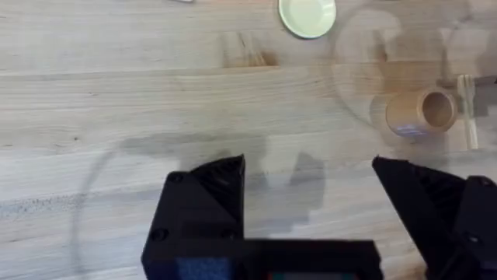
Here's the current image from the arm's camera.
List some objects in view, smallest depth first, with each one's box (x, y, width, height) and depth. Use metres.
1. wooden cup: [386, 88, 71, 49]; 0.369 m
2. light green plate: [279, 0, 57, 39]; 0.379 m

